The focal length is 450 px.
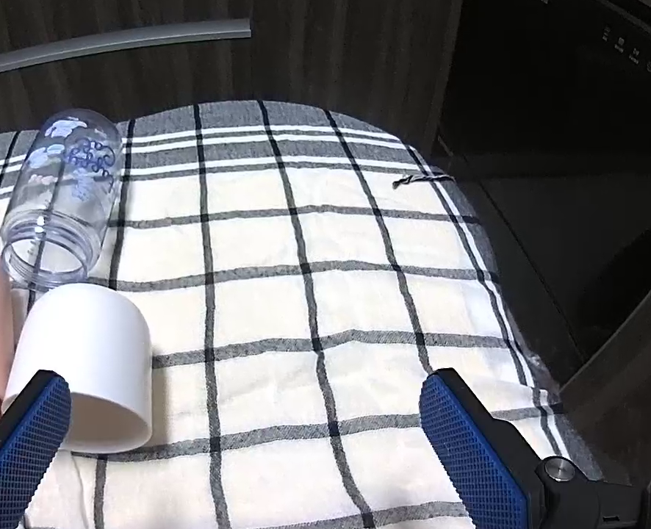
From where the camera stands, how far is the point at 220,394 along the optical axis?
22.5 centimetres

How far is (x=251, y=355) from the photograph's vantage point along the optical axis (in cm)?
24.3

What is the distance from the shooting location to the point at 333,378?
23.9 cm

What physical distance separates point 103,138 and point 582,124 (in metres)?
0.586

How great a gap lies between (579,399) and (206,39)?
2.849 feet

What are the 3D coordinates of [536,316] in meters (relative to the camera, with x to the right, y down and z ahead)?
(0.358, 0.088, 0.706)

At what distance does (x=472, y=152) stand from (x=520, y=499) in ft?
2.824

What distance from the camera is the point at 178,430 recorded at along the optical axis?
209mm

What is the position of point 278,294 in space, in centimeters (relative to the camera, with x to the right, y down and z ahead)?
(-2.8, 1.8, 27.2)

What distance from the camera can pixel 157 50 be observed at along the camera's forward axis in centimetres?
72.3

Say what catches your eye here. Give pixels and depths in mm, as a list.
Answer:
- white cup (90,368): 159 mm

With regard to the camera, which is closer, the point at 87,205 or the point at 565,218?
the point at 87,205

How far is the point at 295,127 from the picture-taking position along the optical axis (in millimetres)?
395

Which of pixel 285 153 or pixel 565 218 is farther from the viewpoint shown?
pixel 565 218

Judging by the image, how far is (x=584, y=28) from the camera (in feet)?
1.563

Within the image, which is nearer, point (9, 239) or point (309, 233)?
point (9, 239)

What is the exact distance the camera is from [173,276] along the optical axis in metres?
0.272

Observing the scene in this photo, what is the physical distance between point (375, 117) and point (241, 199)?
70.0cm
